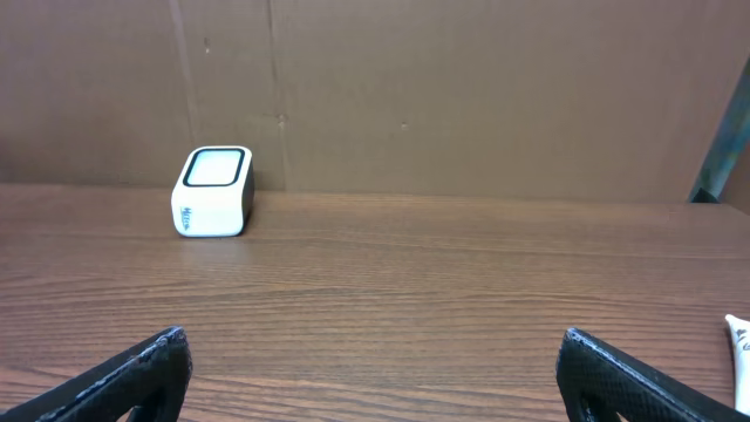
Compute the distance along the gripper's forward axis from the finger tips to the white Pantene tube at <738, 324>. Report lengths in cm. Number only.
19.6
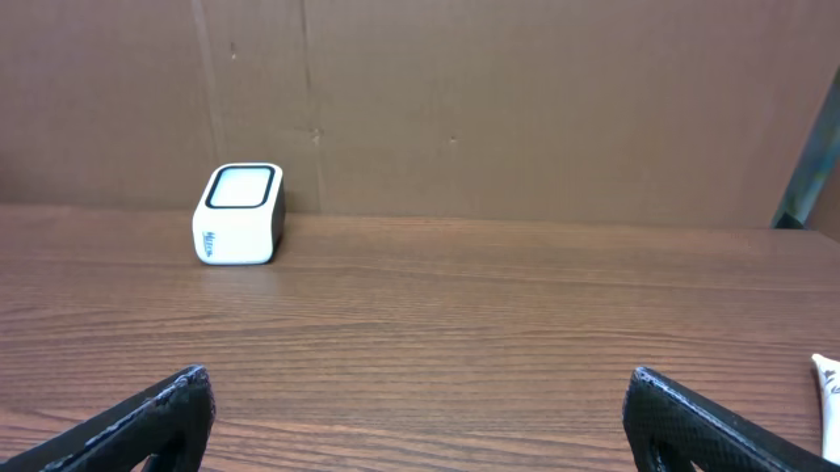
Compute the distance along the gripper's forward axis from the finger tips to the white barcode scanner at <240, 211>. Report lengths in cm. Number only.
38.0
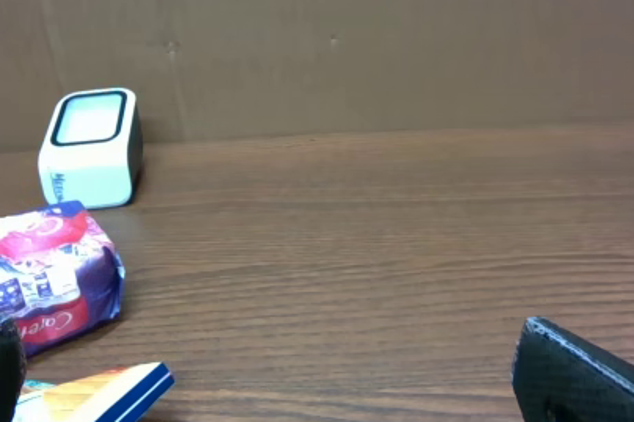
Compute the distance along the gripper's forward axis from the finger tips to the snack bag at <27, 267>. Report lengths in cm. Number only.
19.2
